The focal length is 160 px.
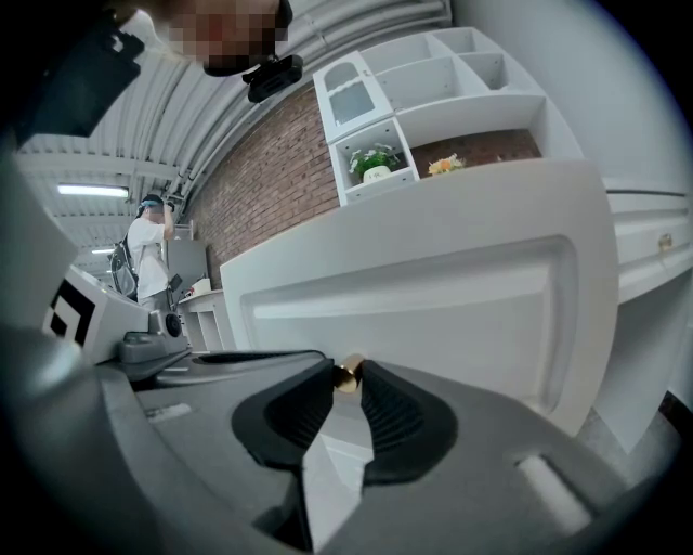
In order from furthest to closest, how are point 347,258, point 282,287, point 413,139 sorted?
1. point 413,139
2. point 282,287
3. point 347,258

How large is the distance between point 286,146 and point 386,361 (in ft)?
5.163

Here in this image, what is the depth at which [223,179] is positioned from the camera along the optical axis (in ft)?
5.030

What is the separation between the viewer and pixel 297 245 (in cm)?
11.4

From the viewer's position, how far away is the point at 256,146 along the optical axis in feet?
4.061

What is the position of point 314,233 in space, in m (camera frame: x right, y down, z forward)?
(-0.022, -0.031, 0.109)

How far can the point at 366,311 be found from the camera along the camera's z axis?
10.3 centimetres

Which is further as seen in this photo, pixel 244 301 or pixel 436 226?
pixel 244 301

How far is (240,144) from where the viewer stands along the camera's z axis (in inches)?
53.67

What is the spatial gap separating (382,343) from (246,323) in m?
0.137

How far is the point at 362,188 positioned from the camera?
1.811 ft

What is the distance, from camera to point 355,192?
1.889ft

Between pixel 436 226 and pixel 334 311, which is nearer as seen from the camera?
pixel 436 226

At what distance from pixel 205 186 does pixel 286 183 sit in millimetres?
1975

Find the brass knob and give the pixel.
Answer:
(349, 374)

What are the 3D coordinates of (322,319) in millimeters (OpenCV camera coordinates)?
(-18, 29, 115)

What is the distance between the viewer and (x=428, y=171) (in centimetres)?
69.5

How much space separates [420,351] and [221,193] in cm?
239.9
